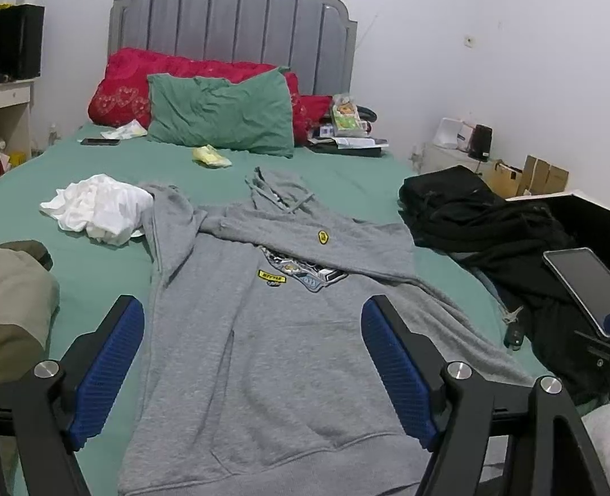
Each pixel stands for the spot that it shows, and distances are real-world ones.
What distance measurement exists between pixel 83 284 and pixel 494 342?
700mm

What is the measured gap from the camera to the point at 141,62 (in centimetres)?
136.0

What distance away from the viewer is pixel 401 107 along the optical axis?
2137 mm

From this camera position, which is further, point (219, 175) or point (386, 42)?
point (386, 42)

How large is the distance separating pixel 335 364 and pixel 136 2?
1.940 meters

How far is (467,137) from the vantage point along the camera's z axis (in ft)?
7.008

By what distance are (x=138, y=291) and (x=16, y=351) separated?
249mm

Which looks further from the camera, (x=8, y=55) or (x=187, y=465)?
(x=8, y=55)

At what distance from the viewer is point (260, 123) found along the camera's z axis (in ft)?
4.219

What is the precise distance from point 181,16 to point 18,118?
108.6 centimetres

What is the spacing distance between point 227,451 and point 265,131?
1.186 metres

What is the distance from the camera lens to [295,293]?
0.595 m

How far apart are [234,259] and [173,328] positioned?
0.220 meters

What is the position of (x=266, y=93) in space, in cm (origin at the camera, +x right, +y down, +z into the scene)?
(-14.2, -60.3, 127.6)

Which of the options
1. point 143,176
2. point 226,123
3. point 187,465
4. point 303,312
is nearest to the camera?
point 187,465

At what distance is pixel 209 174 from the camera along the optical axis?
1.048 meters

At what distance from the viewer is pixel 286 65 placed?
1.775 m

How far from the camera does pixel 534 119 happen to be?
1753 millimetres

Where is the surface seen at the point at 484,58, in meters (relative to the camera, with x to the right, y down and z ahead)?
(1.406, -1.326, 2.071)

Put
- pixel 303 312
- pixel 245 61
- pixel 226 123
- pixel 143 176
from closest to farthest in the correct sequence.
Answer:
pixel 303 312 → pixel 143 176 → pixel 226 123 → pixel 245 61

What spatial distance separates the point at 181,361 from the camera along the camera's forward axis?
41.1 cm

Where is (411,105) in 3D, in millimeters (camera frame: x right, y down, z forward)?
(746, -925, 2146)
